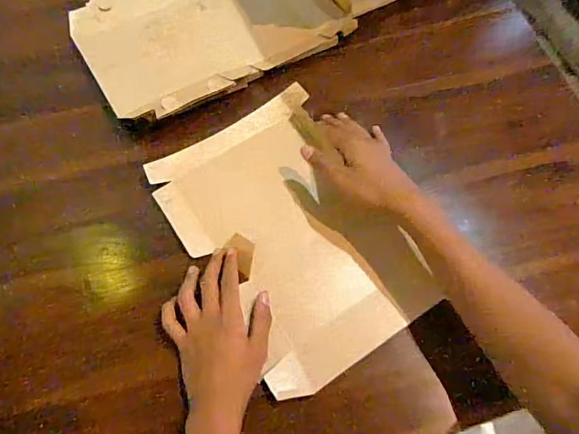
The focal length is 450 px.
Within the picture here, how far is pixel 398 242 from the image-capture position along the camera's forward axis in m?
0.514

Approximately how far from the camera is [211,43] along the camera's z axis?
0.635 m

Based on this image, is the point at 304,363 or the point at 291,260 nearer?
the point at 304,363

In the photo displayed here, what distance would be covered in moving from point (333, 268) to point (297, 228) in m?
0.065

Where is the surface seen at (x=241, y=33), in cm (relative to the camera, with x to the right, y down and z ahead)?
(-6.9, -26.3, 64.2)

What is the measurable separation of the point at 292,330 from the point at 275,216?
0.139 meters

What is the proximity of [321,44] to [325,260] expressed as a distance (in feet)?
1.015

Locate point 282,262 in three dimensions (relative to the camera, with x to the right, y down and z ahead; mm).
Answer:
(-8, 53, 521)

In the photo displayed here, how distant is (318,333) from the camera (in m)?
0.485

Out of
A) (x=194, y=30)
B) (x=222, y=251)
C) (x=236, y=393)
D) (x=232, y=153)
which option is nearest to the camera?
(x=236, y=393)

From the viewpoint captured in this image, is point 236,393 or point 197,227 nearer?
point 236,393

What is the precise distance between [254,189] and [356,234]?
13.8 cm

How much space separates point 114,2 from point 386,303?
1.837 feet

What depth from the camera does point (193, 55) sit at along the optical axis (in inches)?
24.58

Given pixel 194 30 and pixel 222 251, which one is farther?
pixel 194 30

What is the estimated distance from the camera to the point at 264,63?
2.043 ft

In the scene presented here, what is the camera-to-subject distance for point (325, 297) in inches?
19.78

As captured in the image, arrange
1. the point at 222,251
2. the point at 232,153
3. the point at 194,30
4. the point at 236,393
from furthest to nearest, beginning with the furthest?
the point at 194,30 → the point at 232,153 → the point at 222,251 → the point at 236,393

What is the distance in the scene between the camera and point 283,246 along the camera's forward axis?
528mm

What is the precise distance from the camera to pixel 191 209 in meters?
0.545

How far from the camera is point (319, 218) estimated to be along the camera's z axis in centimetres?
54.2

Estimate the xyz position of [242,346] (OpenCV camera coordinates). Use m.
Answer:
(-0.048, 0.133, 0.464)

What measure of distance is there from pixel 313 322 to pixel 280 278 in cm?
6.1
